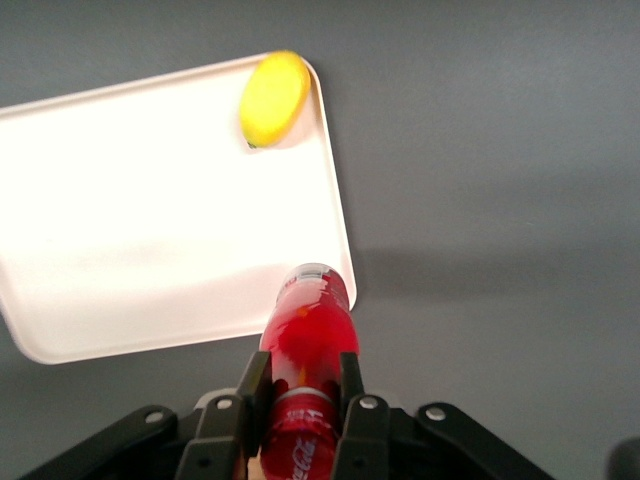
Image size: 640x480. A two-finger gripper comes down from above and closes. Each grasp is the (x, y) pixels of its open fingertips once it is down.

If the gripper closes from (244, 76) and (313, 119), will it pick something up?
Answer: Yes

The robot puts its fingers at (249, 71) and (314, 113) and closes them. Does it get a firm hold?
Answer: Yes

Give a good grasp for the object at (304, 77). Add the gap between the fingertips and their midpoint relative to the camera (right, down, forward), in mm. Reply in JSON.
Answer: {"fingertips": [[240, 85], [310, 125]], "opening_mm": 70, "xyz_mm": [-43, -119, 339]}

